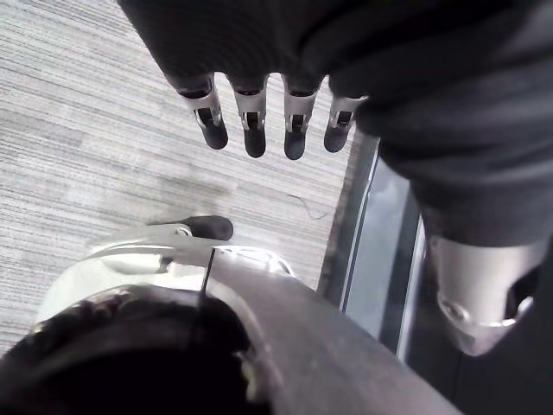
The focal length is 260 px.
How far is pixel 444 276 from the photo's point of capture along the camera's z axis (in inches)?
3.26

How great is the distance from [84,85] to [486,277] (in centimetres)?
67.3

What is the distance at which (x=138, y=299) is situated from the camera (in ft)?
0.380

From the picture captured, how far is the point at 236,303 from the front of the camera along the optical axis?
11.0 cm

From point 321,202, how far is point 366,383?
1.900 ft

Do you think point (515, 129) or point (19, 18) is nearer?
point (515, 129)

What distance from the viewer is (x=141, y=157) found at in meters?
0.532

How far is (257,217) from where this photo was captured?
59.7cm

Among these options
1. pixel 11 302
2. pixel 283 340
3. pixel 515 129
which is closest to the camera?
pixel 515 129

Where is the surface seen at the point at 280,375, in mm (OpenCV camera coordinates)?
(-1, 45, 74)

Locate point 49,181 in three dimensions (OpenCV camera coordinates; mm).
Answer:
(-438, -63, 487)

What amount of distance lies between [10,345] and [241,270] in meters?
0.619

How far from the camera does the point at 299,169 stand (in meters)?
0.629

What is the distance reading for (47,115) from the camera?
48.7 cm

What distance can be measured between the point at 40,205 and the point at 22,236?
6.4cm

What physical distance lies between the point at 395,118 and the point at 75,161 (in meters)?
0.615

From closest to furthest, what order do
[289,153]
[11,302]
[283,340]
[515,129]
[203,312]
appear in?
[515,129] < [283,340] < [203,312] < [289,153] < [11,302]

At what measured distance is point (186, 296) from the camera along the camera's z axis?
0.397ft

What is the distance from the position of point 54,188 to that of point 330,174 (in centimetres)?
57.2

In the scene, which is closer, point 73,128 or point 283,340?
point 283,340

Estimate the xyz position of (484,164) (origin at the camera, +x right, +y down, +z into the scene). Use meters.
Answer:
(0.043, -0.011, 0.057)

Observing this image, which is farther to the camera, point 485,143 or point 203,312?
point 203,312

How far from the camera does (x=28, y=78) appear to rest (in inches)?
18.81
